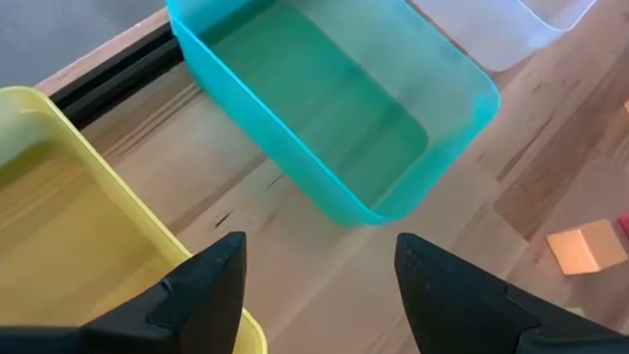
How far does the arm still need to advance before the fingertips are even with the yellow bin at <11, 216> (cm)?
approx. 11.4 centimeters
Can you see if the yellow bin at <11, 216> is left of the fingertips? True or false?
true
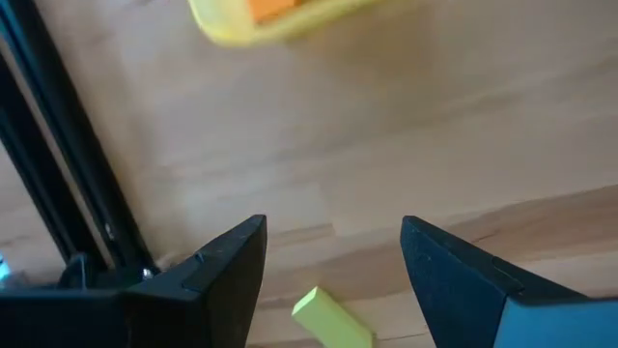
How far does the arm still need to advance before the fingertips are even with the light green block at <330, 319> (cm)?
approx. 9.7 centimeters
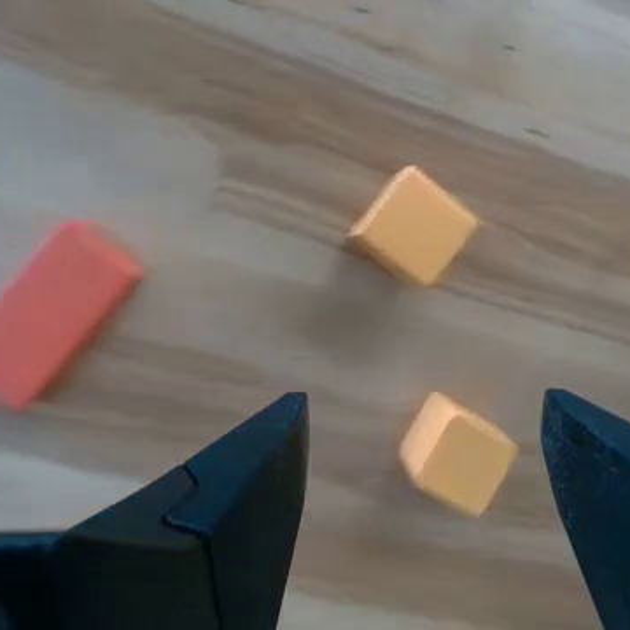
How far does the arm still need to advance before the fingertips are even with the orange cube (cm)?
approx. 7.8 centimeters
